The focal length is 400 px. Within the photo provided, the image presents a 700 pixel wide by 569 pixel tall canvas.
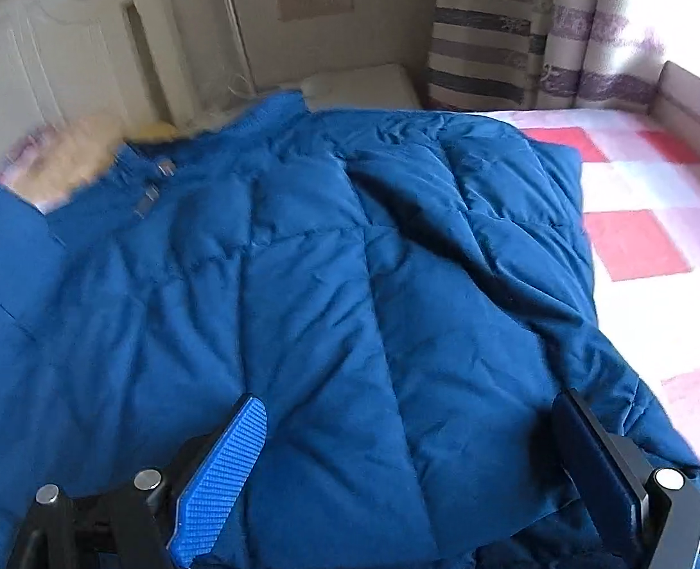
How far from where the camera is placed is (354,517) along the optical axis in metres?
0.093

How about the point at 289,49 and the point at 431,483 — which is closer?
the point at 431,483

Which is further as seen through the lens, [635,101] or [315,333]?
[635,101]

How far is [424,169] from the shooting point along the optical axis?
174 millimetres

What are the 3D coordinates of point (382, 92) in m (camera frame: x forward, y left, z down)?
(0.745, -0.056, -0.393)

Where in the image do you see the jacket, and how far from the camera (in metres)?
[277,287], 0.151 metres

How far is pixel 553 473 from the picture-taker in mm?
89

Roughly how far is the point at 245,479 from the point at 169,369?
59 millimetres

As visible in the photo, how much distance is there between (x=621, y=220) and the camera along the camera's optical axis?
0.189 m

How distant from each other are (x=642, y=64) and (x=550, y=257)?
0.917ft

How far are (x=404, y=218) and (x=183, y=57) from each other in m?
0.971

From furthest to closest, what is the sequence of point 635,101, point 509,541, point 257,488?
point 635,101
point 257,488
point 509,541

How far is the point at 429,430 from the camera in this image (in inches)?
4.12

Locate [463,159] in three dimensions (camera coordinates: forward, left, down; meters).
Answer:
(0.180, -0.054, -0.061)

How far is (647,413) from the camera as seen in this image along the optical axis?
0.276 feet

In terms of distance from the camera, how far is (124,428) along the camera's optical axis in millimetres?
121

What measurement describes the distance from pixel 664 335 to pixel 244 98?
964 millimetres

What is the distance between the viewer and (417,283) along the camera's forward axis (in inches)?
5.39
